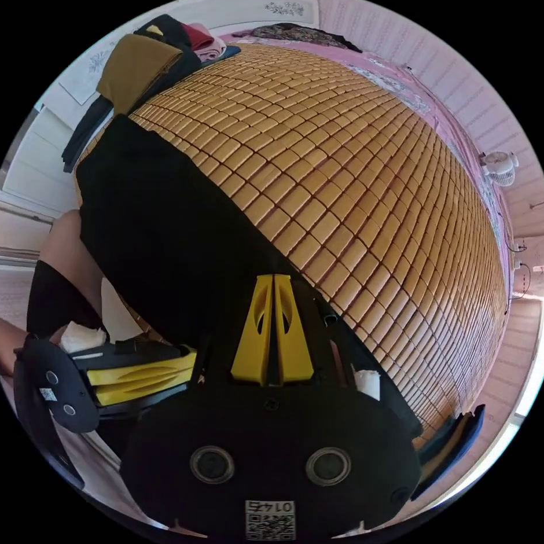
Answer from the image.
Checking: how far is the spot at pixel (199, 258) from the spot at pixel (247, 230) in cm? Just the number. 5.9
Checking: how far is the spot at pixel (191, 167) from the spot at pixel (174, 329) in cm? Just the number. 20.2
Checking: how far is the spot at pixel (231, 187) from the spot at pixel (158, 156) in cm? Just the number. 14.3
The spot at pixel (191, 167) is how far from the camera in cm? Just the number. 17.2
